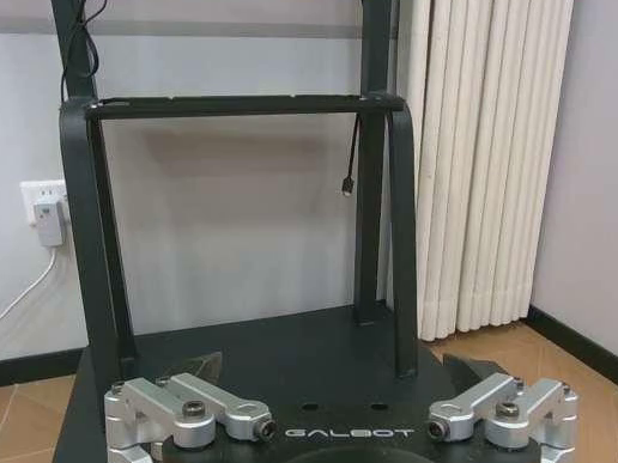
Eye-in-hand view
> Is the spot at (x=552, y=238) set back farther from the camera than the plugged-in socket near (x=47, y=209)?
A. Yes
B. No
A
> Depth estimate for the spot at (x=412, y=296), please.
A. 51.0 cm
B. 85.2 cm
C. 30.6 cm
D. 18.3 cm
B
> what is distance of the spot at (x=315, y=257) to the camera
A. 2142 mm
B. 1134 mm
B
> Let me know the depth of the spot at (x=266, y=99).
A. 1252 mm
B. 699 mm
B
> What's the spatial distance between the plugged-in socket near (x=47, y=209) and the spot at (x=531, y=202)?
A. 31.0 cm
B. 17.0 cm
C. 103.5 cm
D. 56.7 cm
C
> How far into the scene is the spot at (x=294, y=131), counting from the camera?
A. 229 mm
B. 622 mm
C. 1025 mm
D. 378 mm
C
